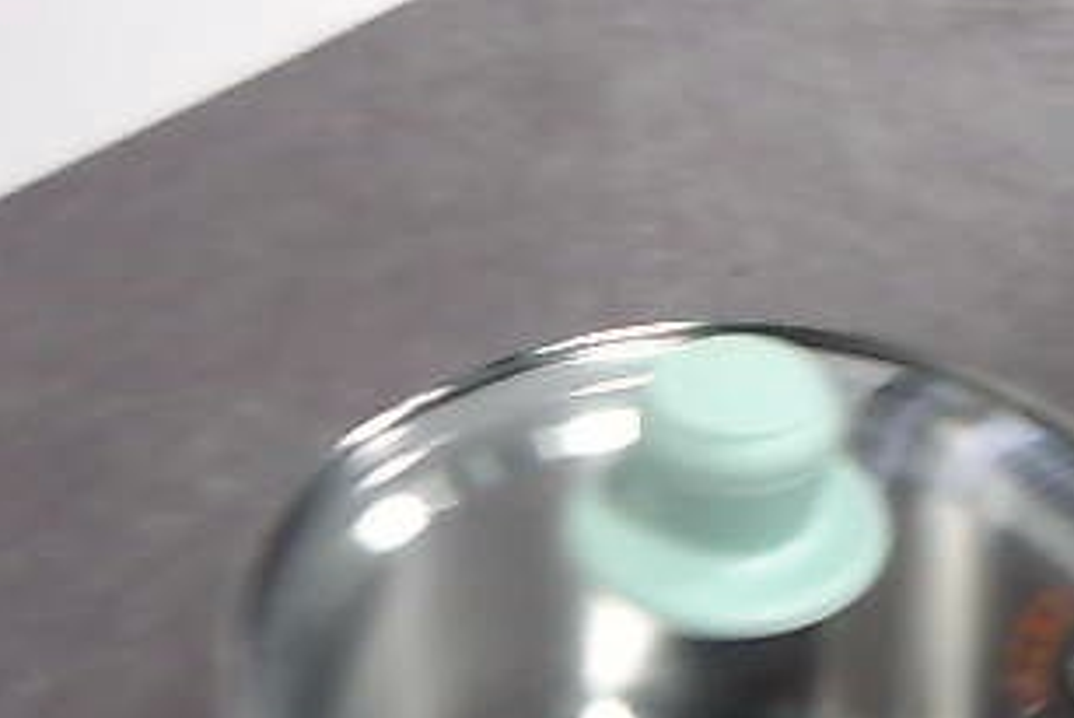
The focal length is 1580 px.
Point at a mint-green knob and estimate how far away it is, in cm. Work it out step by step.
Pixel: (732, 527)
Endpoints: (672, 626), (827, 371)
Apparent size = sqrt((827 - 672)^2 + (626 - 371)^2) = 298 px
Physical size ≈ 4.5 cm
Distance = focal length * physical size / apparent size = 1580 * 4.5 / 298 = 23.9 cm
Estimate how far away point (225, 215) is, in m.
0.656
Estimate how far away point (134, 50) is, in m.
0.701
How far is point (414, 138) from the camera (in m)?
0.705
